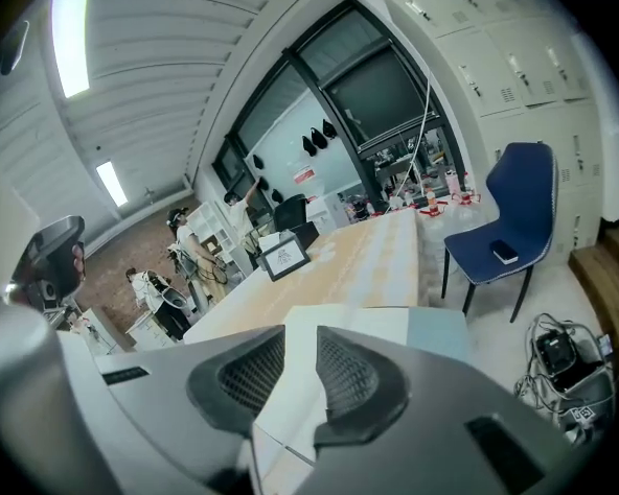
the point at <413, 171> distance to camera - 141 cm
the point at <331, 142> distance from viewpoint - 164 cm
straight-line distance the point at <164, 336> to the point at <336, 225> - 342 cm
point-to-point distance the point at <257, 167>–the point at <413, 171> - 226 cm
